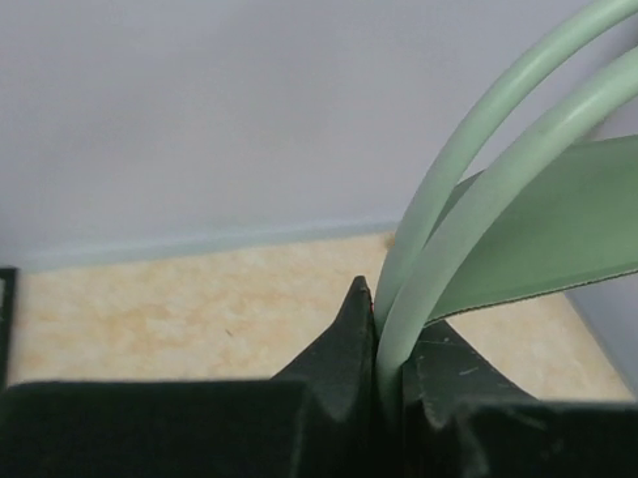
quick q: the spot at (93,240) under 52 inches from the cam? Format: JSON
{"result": true}
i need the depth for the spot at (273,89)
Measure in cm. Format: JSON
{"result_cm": 66.7}
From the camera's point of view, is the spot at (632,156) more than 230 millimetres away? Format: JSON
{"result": false}
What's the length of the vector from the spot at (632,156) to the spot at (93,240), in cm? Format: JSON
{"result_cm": 75.0}
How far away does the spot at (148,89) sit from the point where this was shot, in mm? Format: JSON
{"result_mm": 618}
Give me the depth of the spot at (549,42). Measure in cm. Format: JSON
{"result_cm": 9.5}
